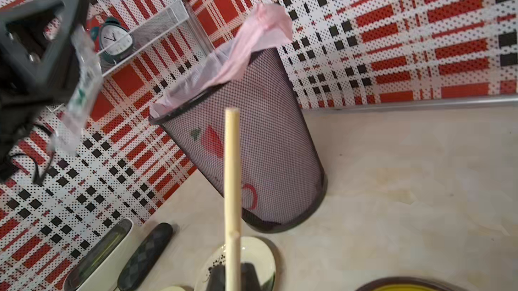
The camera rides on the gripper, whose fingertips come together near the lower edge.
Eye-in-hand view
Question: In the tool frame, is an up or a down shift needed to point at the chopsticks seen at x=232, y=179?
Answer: up

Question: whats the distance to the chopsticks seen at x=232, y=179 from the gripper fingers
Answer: roughly 4.4 cm

